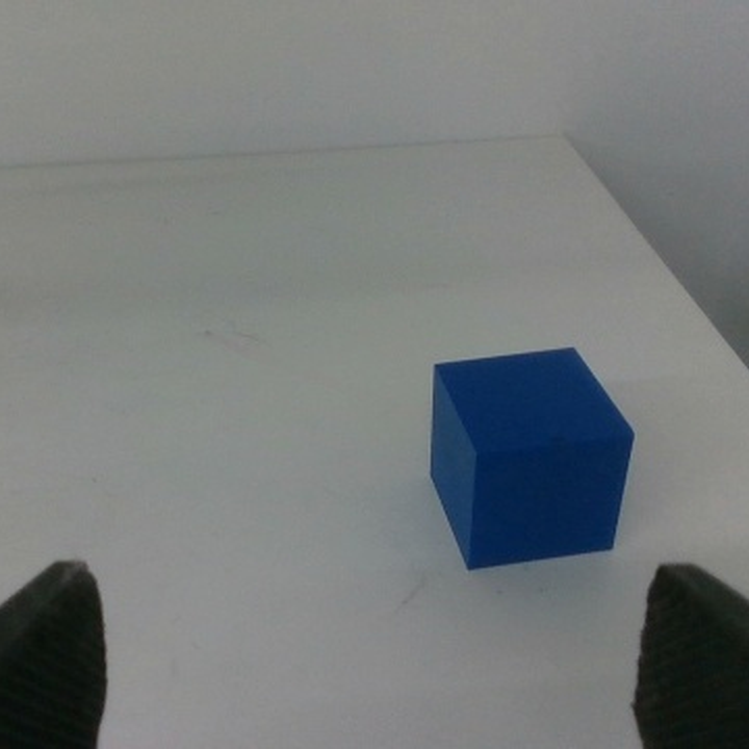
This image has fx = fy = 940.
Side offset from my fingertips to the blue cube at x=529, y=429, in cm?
Around 5.6 cm to the right.
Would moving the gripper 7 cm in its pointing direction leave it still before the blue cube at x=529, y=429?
Yes.
